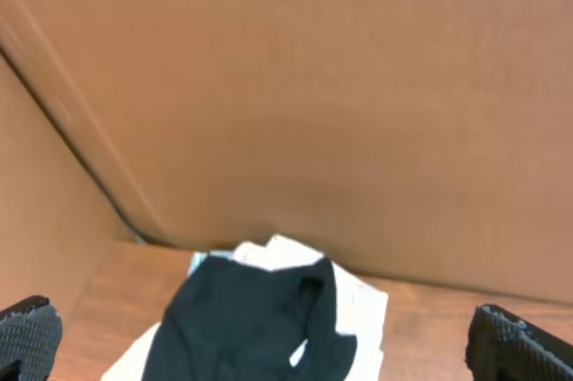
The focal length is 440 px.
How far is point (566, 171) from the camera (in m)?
0.394
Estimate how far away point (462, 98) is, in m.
0.356
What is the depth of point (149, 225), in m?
0.716
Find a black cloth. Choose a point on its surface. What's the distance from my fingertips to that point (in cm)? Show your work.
Where the fingertips would meet: pixel (259, 320), depth: about 9.5 cm
Black cloth: pixel (242, 314), depth: about 49.8 cm
Ahead = object depth - fingertip depth = 49.8 - 9.5 = 40.3 cm
Right of the fingertips: about -2.3 cm
Down from the fingertips: about 13.6 cm
Distance = sqrt(ahead^2 + right^2 + down^2) = sqrt(40.3^2 + (-2.3)^2 + 13.6^2) = 42.6 cm
